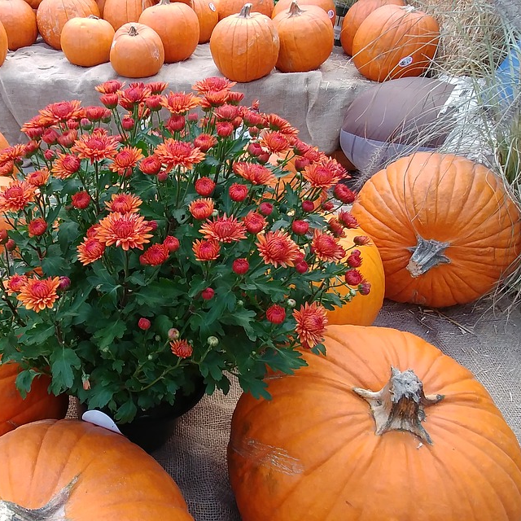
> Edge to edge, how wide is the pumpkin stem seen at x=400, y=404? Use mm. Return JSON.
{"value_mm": 92}
